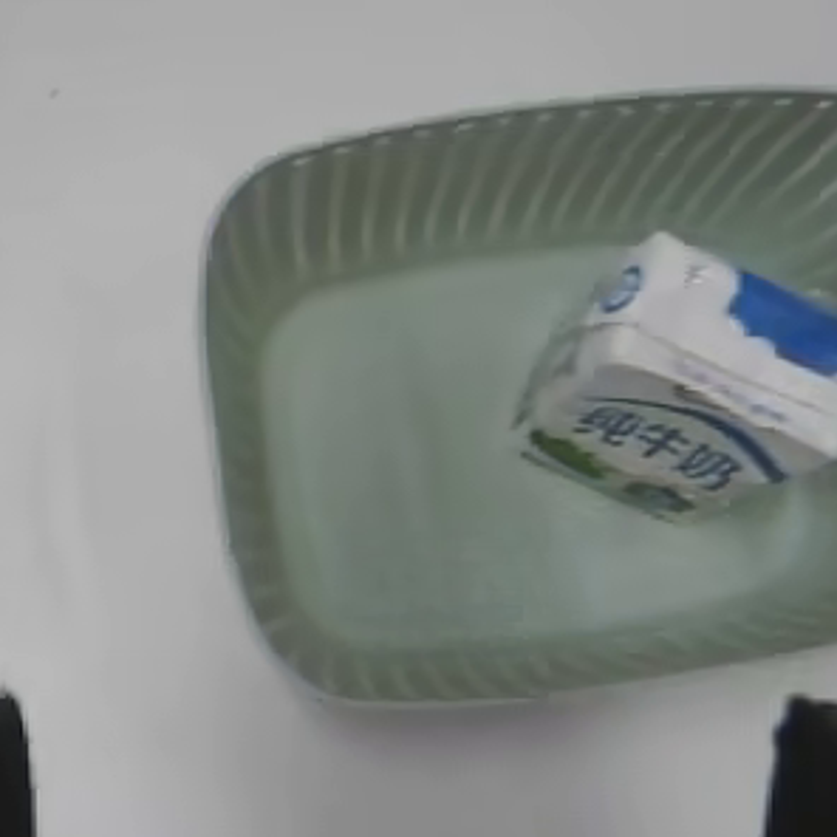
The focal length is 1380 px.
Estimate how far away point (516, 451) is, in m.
0.453
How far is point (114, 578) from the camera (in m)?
0.438
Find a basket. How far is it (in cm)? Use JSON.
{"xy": [388, 272], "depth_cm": 45.8}
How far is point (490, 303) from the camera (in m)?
0.463
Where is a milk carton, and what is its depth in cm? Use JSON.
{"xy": [702, 385], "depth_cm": 35.1}
